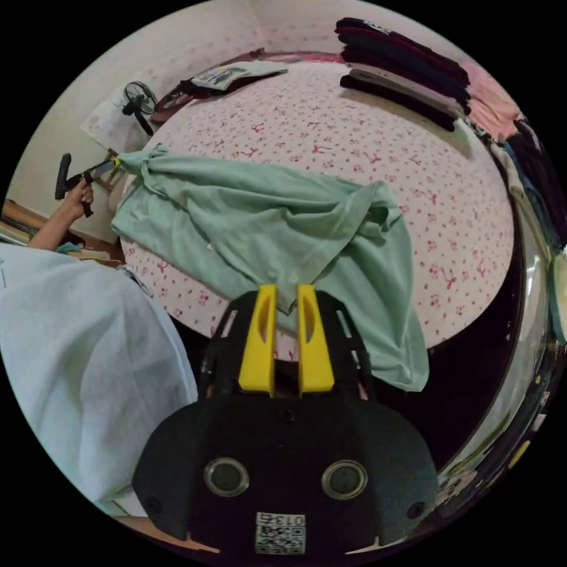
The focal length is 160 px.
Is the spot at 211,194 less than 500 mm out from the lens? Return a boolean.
True

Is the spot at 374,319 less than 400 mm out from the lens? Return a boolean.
True

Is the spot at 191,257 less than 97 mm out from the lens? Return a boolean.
False

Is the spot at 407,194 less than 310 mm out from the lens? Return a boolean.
True

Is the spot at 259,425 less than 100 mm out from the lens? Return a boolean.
True

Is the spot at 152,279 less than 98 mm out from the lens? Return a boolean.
False

